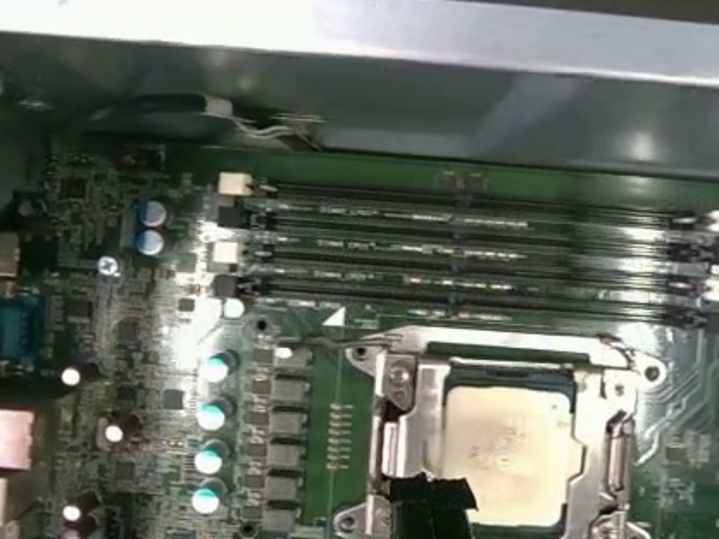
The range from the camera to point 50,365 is 225 mm.
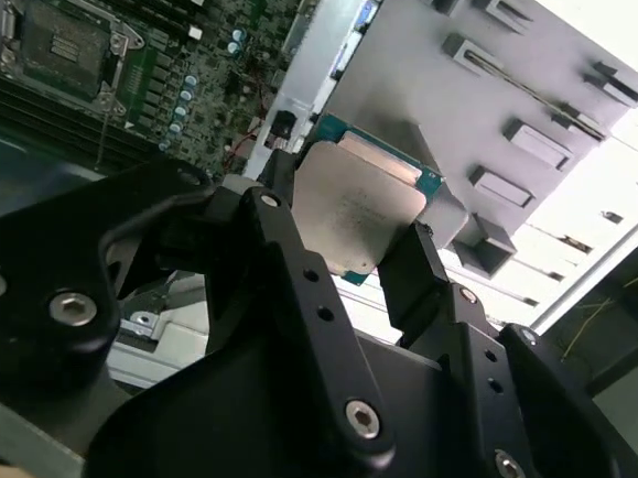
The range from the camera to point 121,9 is 299 mm.
